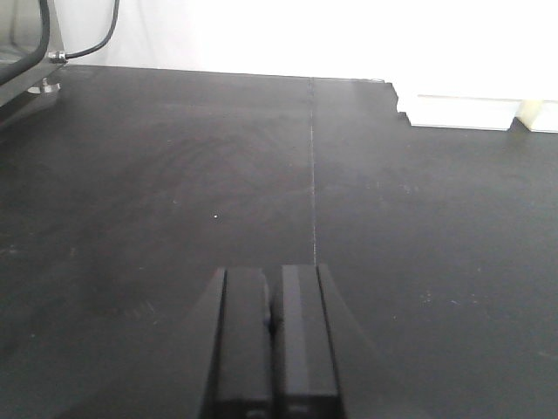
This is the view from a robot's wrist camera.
<question>does the spot at (285, 60) sit further than 1500 millimetres away from the lens</question>
<answer>no</answer>
<question>does the spot at (347, 176) sit further than 300 millimetres away from the lens</question>
<answer>yes</answer>
<question>does the spot at (274, 369) sit further than 60 millimetres away from the lens</question>
<answer>yes</answer>
<question>does the spot at (261, 348) sit further than 48 millimetres away from the lens</question>
<answer>yes</answer>
